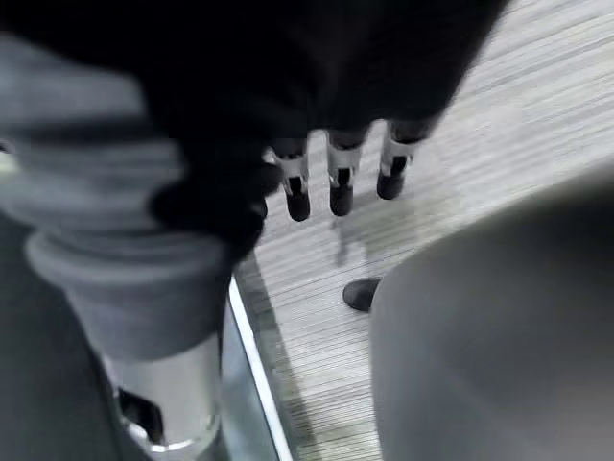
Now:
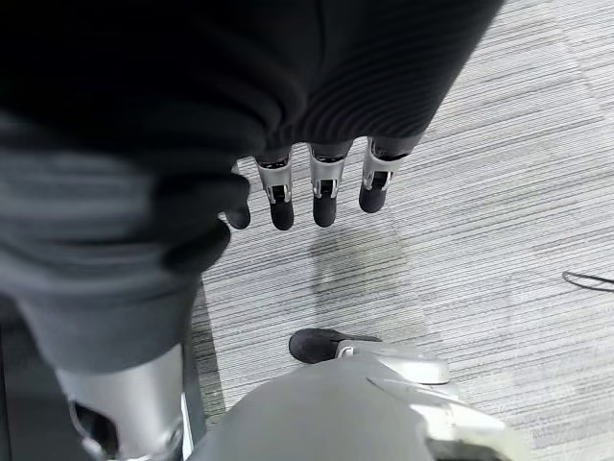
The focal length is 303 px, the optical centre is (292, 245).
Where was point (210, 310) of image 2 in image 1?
[263, 271]
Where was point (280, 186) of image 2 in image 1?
moved
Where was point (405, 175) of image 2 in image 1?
[452, 107]
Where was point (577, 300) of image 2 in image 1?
out of view
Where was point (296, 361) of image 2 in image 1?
[353, 310]
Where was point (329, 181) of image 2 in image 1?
moved
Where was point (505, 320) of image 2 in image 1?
hidden
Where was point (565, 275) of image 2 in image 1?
out of view
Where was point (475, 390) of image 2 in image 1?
hidden
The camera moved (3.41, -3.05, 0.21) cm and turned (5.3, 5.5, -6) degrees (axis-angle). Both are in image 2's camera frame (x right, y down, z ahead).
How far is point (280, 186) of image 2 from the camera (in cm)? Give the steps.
Same point in image 1: it moved, so can't triangulate
Depth by eye ≈ 18.4 cm
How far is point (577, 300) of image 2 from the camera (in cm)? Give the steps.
Same point in image 1: out of view, so can't triangulate
Depth by eye ≈ 53.5 cm
